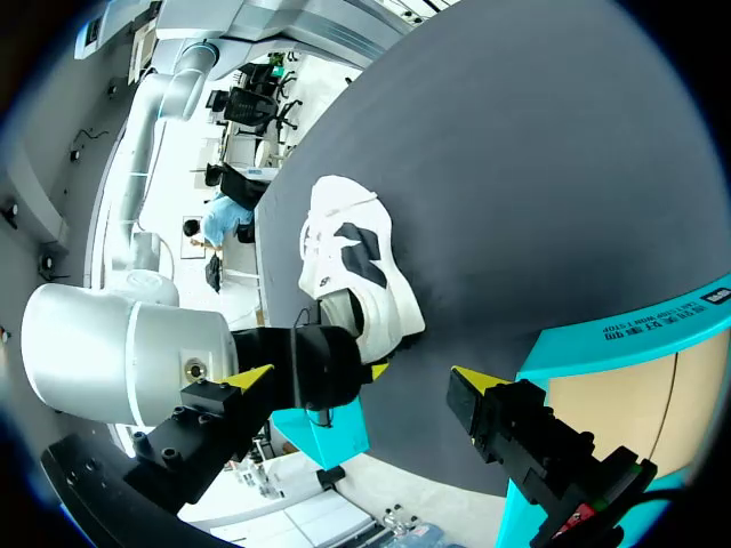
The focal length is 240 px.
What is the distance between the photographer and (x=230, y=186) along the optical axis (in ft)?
5.929

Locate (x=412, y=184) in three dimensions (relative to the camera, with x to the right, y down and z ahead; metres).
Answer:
(0.086, -0.165, 0.387)

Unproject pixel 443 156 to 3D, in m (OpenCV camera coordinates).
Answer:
(0.129, -0.197, 0.335)

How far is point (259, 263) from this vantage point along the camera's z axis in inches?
41.81

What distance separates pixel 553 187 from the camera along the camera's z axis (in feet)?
0.708

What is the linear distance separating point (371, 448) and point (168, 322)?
582 mm

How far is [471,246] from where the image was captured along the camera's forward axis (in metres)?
0.319

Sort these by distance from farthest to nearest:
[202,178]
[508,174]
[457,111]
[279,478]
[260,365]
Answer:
[202,178] → [279,478] → [457,111] → [508,174] → [260,365]

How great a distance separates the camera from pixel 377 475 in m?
1.692

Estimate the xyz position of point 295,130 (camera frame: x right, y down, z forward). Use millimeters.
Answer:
(-836, -1840, 2481)

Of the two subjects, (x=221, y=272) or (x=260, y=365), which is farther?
(x=221, y=272)

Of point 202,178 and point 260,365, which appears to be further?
point 202,178

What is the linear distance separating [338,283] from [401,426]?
359 millimetres

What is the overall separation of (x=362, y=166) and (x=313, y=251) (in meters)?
0.272

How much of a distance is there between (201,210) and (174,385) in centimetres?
363.2

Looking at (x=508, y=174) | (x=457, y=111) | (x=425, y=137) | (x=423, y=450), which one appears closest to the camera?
(x=508, y=174)

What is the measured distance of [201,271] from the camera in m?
2.671

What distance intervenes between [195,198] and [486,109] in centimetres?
373.3

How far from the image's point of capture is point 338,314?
29.0 centimetres

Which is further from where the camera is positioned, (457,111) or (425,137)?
(425,137)

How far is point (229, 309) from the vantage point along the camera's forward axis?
2835mm

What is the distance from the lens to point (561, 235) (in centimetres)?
21.7

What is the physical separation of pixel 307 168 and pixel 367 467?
7.949 ft
